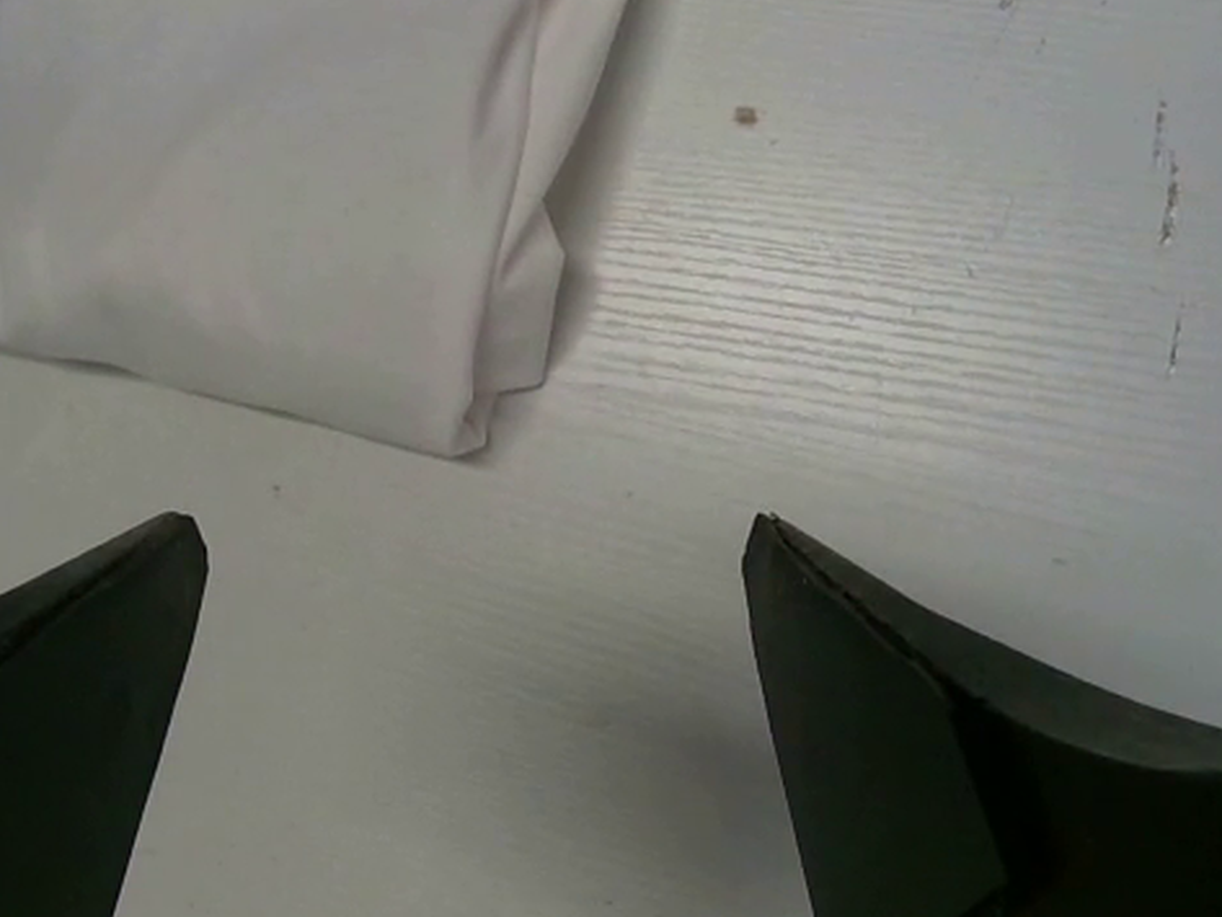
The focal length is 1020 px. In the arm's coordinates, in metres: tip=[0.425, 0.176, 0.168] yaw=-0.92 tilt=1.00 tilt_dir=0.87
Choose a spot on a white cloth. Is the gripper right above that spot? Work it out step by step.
White cloth: at (236, 148)
Spot straight below the gripper: (664, 523)
Offset right in the image ≈ -0.121 m
Offset up in the image ≈ 0.111 m
Image right, in the arm's axes = (cos(yaw), sin(yaw)) = (cos(-0.92), sin(-0.92)) = (0.606, -0.796)
Image up, in the arm's axes = (-sin(yaw), cos(yaw)) = (0.796, 0.606)
Move = offset right × image right + offset up × image up = -0.121 × (0.606, -0.796) + 0.111 × (0.796, 0.606) = (0.015, 0.164) m
New position = tip + move = (0.425, 0.176) + (0.015, 0.164) = (0.440, 0.340) m
Distance to move = √(0.015² + 0.164²) = 0.165 m
Lined up (within 0.02 m)? 0.165 ≥ 0.02, so no
